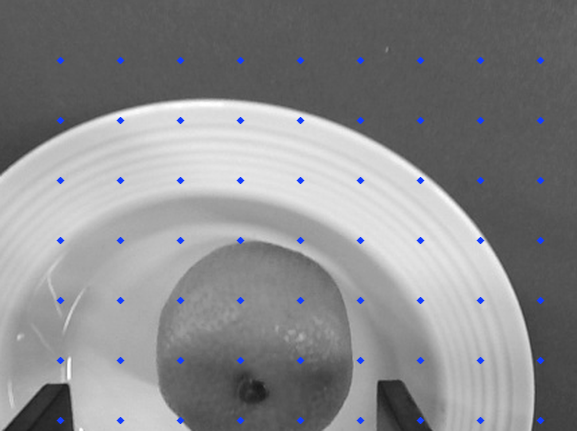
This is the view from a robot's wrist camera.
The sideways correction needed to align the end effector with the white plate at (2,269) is eight centimetres to the left.
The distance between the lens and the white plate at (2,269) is eighteen centimetres.
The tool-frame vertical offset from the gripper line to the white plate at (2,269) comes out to four centimetres up.
